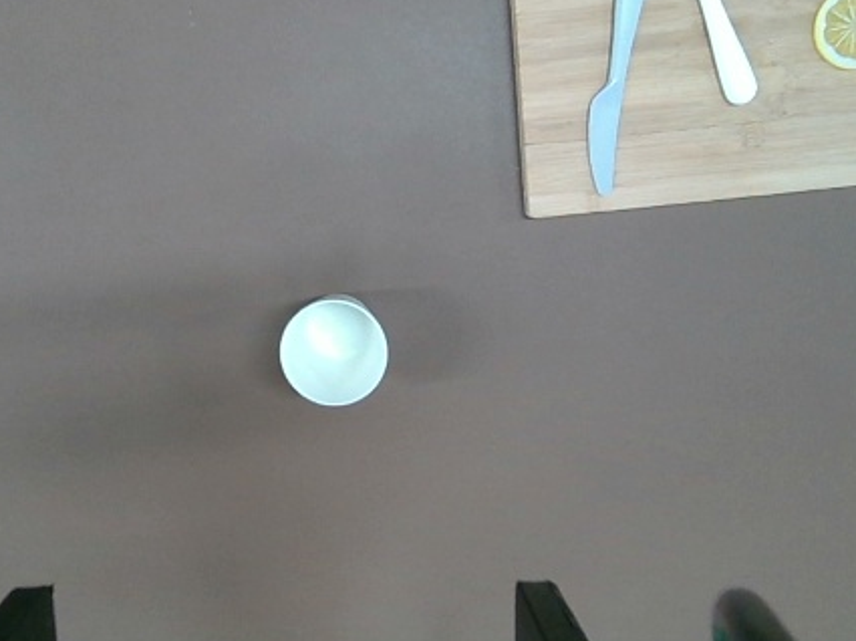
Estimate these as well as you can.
Q: In which lateral direction, left or right, does the white cup at (x=335, y=353) sit relative to the gripper?
A: Right.
Q: please estimate depth for the white cup at (x=335, y=353)
I need it in cm.
A: Roughly 58.1 cm.
